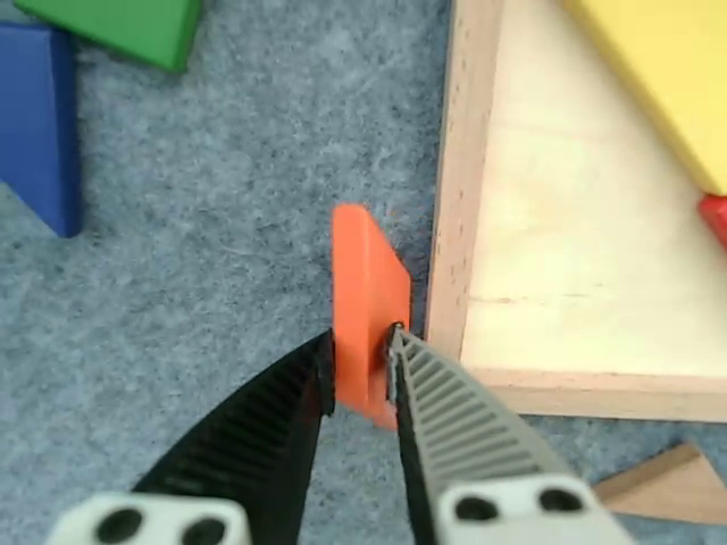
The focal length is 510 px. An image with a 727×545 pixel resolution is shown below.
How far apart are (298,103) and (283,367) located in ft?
0.20

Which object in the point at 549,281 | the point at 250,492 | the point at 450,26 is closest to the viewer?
the point at 250,492

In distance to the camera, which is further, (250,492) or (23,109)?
(23,109)

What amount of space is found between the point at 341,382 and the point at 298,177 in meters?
0.05

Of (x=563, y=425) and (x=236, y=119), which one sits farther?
(x=563, y=425)

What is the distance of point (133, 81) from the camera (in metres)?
0.12

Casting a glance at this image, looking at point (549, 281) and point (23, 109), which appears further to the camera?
point (549, 281)

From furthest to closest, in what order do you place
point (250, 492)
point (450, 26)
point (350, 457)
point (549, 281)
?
point (350, 457) > point (549, 281) > point (450, 26) > point (250, 492)

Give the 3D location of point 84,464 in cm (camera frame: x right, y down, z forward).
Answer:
(-8.9, 6.1, 16.4)

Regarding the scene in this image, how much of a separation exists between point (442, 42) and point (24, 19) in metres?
0.10

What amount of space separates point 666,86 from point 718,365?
8.0 cm

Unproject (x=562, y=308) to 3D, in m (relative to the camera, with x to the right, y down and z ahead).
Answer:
(0.053, 0.009, 0.137)

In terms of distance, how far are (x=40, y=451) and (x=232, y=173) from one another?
4.43 inches

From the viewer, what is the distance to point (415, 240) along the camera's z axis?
13.3 centimetres

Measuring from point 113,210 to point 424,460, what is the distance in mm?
100

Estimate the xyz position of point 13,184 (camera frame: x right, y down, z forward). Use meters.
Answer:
(-0.082, -0.021, 0.120)

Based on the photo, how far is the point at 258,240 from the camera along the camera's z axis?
0.13m

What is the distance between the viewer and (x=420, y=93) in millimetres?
119

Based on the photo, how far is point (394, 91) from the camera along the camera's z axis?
11.9 centimetres

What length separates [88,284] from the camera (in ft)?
0.46

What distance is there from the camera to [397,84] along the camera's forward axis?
0.12m

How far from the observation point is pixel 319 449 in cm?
15.9

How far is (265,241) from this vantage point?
0.439 ft
